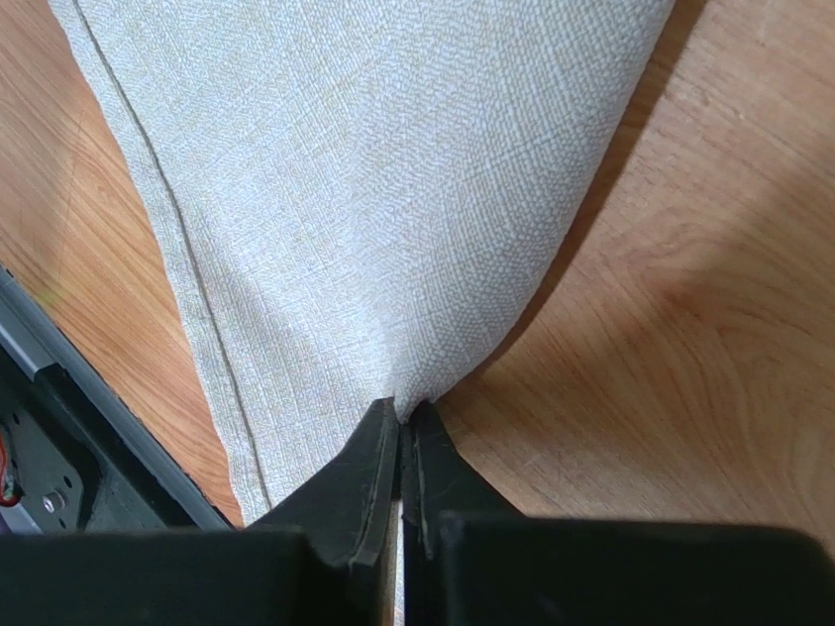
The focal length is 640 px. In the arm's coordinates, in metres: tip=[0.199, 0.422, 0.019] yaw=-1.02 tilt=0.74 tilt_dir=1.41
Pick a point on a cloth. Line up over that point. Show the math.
Cloth: at (363, 128)
Spot straight below the gripper: (411, 404)
Gap right in the image ≈ -0.008 m
Gap up in the image ≈ 0.064 m
Image right, in the arm's axes = (cos(yaw), sin(yaw)) = (cos(-1.02), sin(-1.02)) = (0.523, -0.852)
Image up, in the arm's axes = (-sin(yaw), cos(yaw)) = (0.852, 0.523)
Move = gap right * image right + gap up * image up = -0.008 * (0.523, -0.852) + 0.064 * (0.852, 0.523) = (0.050, 0.040) m
Goal = tip + move = (0.199, 0.422) + (0.050, 0.040) = (0.249, 0.462) m
Length of the move = sqrt(0.050^2 + 0.040^2) = 0.064 m
Already lined up (within 0.02 m)? 0.064 >= 0.02, so no
